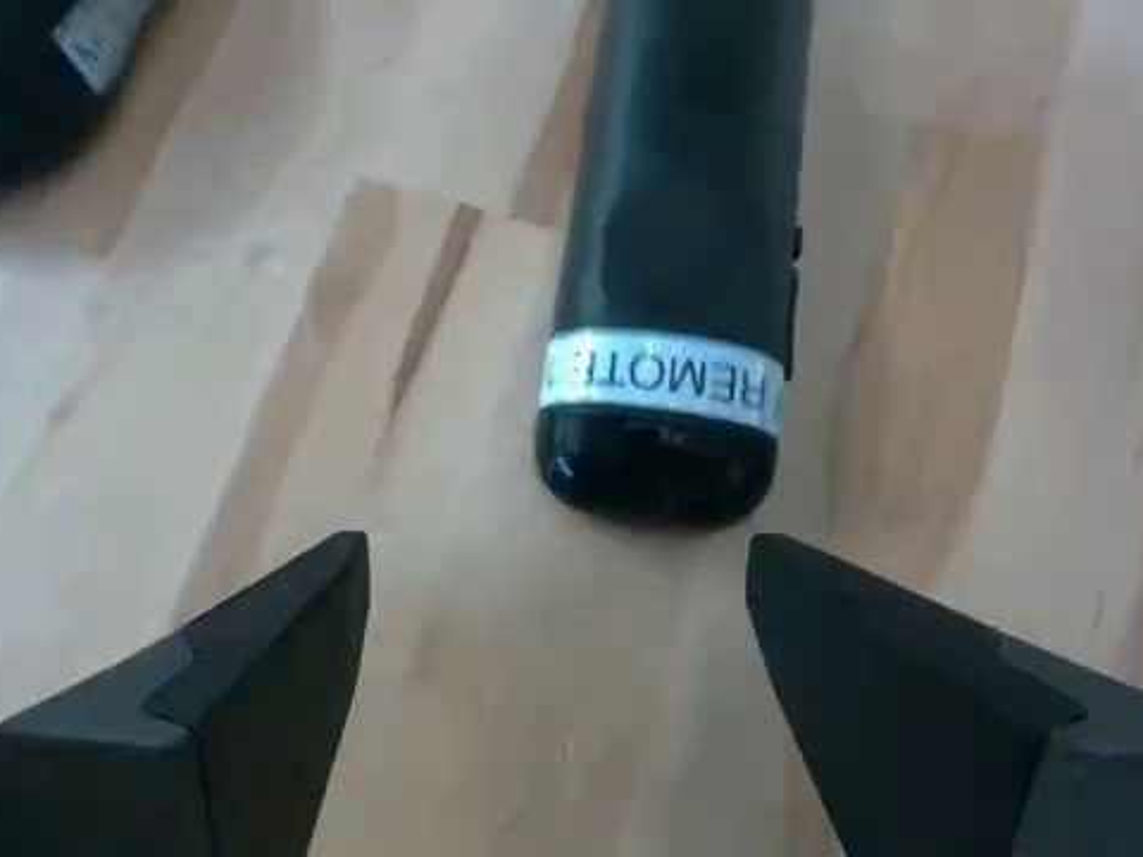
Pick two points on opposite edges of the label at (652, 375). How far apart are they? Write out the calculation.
True size ≈ 4.1 cm
Endpoints: (547, 363), (783, 392)
Apparent size = √((783 − 547)² + (392 − 363)²) = 238 px
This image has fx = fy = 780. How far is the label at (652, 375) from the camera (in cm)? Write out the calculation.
Depth = focal length × true size ÷ apparent size = 780 × 4.1 ÷ 238 = 13.4 cm
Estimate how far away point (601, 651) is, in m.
0.141
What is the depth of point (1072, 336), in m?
0.154
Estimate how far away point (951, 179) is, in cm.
16.3
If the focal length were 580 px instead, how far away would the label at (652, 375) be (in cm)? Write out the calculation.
Depth = focal length × true size ÷ apparent size = 580 × 4.1 ÷ 238 = 10.0 cm
